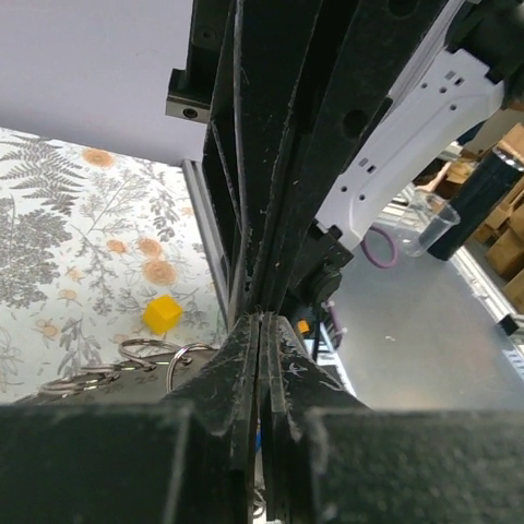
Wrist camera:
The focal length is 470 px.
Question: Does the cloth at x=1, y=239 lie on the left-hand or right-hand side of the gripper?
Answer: left

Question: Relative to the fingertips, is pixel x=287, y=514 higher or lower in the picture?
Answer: lower

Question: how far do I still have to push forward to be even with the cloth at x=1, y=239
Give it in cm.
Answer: 23.5 centimetres

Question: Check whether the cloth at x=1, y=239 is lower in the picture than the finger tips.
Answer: no

